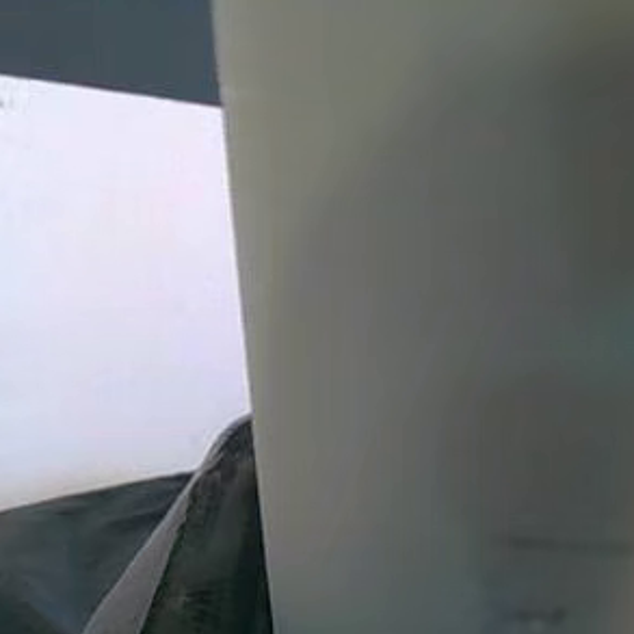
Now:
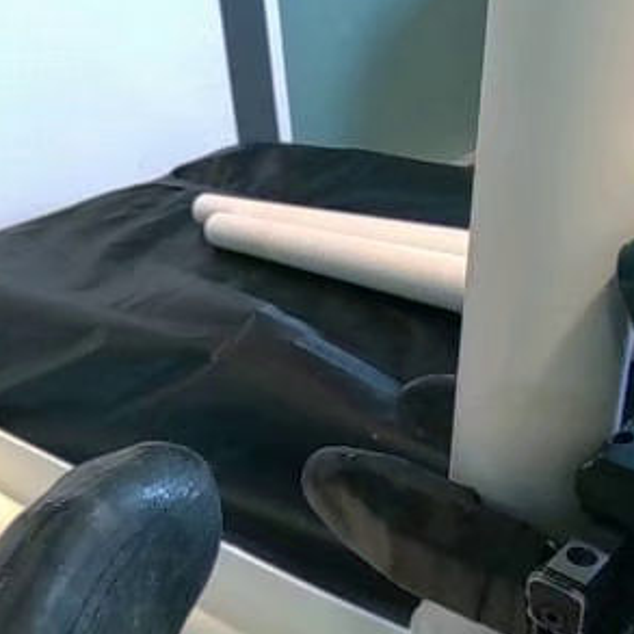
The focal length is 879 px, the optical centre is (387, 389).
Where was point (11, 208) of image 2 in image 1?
[60, 485]
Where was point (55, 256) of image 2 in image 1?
[89, 556]
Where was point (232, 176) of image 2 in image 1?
hidden
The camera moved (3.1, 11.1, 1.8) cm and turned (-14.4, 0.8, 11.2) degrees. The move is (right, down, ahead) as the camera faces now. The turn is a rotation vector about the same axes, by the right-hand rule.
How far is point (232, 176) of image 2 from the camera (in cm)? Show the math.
Match in image 1: hidden, so can't triangulate
Depth ≈ 86.7 cm
